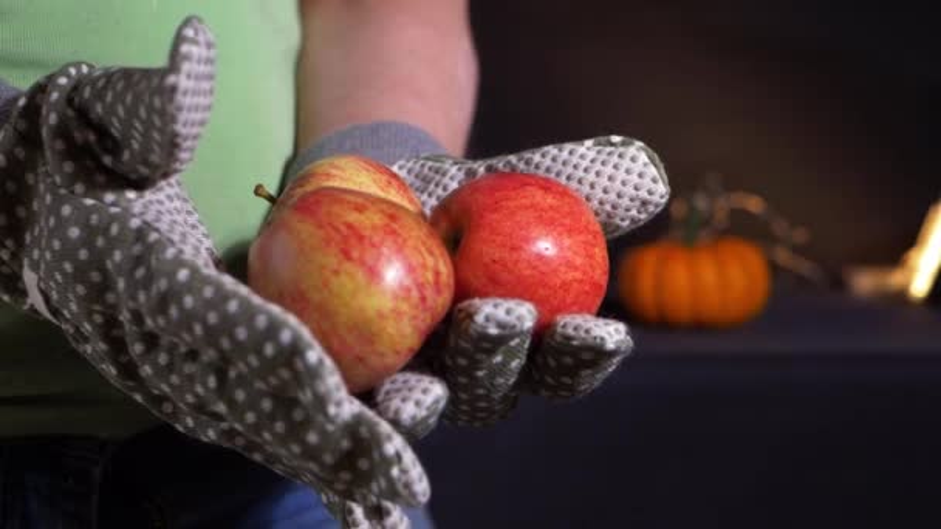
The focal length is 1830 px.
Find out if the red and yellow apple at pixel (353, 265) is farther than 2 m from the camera no
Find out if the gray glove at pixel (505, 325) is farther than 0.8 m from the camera no
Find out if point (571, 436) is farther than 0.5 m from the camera yes
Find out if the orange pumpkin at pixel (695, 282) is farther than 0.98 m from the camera yes
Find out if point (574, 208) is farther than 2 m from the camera no
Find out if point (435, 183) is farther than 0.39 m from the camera yes
